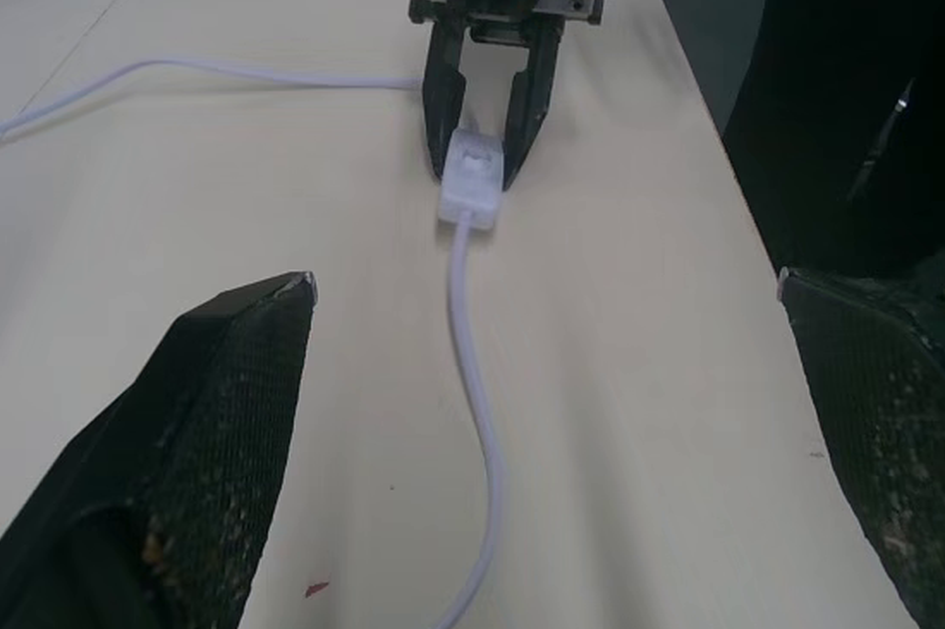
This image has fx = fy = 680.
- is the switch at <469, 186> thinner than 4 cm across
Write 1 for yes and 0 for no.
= 1
